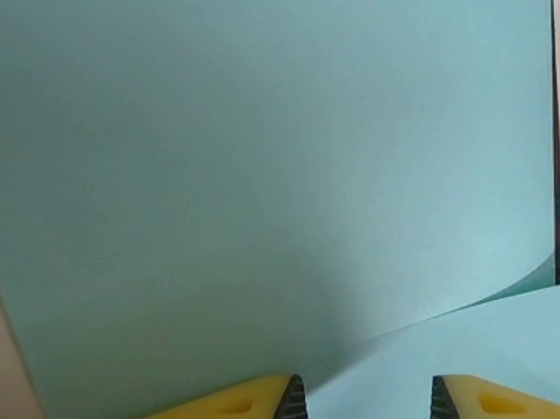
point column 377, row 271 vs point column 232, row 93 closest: point column 232, row 93
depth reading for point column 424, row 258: 4 inches
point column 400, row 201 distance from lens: 4 inches
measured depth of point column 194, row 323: 3 inches
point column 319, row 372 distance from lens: 4 inches
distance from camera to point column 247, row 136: 3 inches
